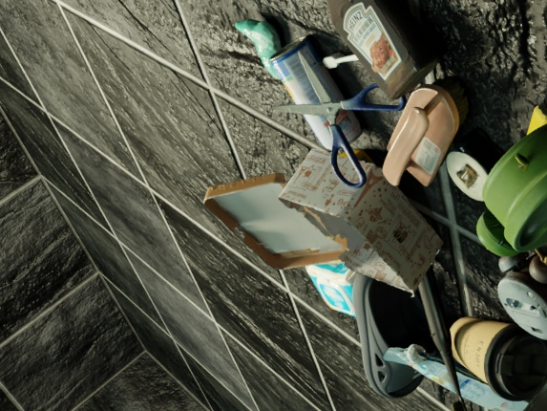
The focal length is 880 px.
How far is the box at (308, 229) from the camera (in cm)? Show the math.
Edge pixels: (204, 196), (441, 240)
Real size across the line of sight: about 30.3 cm
Apparent size = sqrt((441 - 204)^2 + (240 - 196)^2) = 241 px
Depth = focal length * real size / apparent size = 880 * 30.3 / 241 = 110.6 cm
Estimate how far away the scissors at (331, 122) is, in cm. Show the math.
Edge pixels: (297, 54), (404, 106)
Real size across the line of sight: about 13.2 cm
Apparent size = sqrt((404 - 297)^2 + (106 - 54)^2) = 119 px
Depth = focal length * real size / apparent size = 880 * 13.2 / 119 = 97.6 cm
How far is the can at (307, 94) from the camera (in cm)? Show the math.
Edge pixels: (291, 44), (349, 141)
Real size across the line of sight: about 13.5 cm
Apparent size = sqrt((349 - 291)^2 + (141 - 44)^2) = 113 px
Depth = focal length * real size / apparent size = 880 * 13.5 / 113 = 105.1 cm
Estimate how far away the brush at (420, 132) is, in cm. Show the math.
Edge pixels: (450, 78), (397, 185)
Real size across the line of sight: about 12.3 cm
Apparent size = sqrt((450 - 397)^2 + (185 - 78)^2) = 119 px
Depth = focal length * real size / apparent size = 880 * 12.3 / 119 = 91.0 cm
